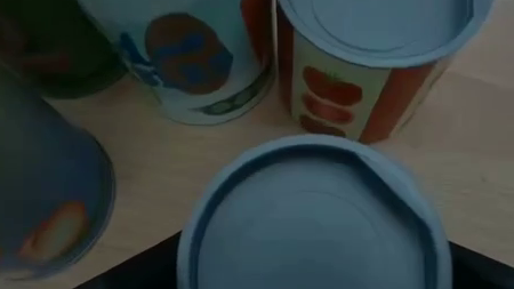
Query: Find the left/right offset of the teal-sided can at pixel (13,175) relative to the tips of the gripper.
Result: 0.081 m to the left.
